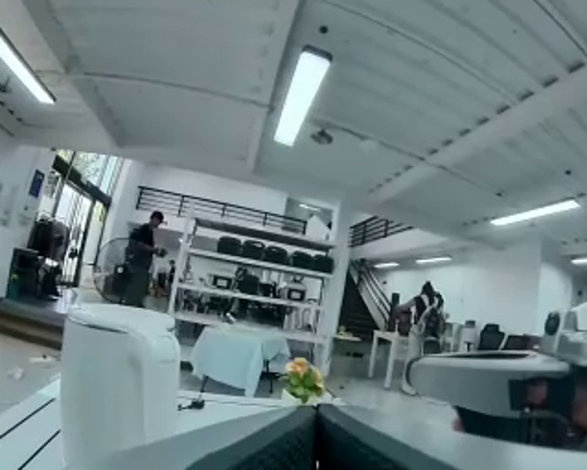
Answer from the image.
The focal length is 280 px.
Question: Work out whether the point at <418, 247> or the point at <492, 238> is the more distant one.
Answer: point at <418, 247>

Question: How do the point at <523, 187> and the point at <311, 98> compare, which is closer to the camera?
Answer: point at <311, 98>

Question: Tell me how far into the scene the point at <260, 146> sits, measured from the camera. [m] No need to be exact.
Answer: 3.5

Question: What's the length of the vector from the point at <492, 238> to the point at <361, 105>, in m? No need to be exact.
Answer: 3.5

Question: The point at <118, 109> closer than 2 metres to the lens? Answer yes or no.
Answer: no

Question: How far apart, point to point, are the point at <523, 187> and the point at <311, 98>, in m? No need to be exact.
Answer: 2.9

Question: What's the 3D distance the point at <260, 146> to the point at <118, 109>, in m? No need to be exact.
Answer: 1.8

